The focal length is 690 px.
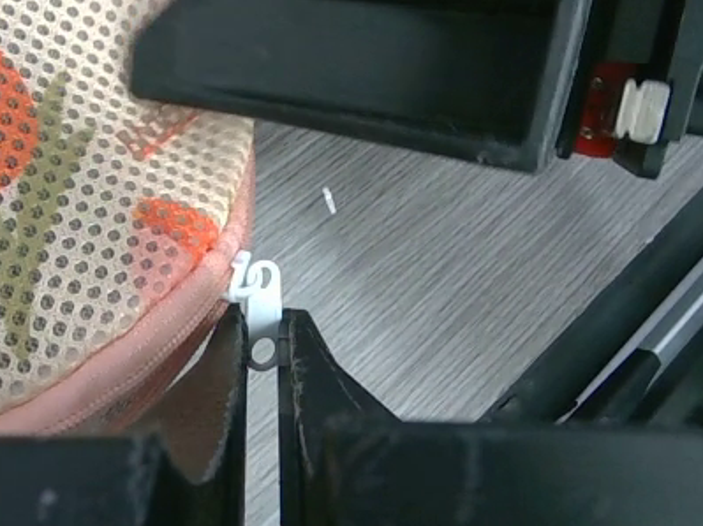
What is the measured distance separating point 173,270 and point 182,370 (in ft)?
0.069

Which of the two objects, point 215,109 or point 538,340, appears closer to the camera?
point 215,109

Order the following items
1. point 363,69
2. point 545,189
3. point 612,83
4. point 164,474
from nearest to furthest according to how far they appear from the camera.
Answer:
1. point 164,474
2. point 363,69
3. point 612,83
4. point 545,189

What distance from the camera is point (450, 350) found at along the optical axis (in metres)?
0.242

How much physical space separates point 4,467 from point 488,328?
22.8 centimetres

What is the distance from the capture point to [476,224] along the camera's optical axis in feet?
0.807

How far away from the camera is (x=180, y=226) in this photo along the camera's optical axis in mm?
120

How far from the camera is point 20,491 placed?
0.102 feet

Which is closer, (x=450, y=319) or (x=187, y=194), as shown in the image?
(x=187, y=194)

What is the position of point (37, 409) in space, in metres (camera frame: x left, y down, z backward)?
(0.050, 0.023, -0.106)

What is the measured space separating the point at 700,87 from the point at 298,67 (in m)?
0.063

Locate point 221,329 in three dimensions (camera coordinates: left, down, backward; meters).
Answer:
(0.024, 0.012, -0.128)

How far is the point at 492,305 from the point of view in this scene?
251 millimetres

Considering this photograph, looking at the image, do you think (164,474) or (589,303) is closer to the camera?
(164,474)

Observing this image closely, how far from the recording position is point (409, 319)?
0.233 metres

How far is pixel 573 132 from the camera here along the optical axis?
0.145 meters

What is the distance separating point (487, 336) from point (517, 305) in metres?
0.017

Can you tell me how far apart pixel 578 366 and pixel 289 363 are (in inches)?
8.35

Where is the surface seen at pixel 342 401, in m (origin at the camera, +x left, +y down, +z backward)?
(0.001, 0.018, -0.093)

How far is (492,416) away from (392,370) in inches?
2.30

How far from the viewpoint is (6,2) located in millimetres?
114

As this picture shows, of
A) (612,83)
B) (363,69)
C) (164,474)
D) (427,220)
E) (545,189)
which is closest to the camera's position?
(164,474)

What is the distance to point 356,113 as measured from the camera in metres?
0.112
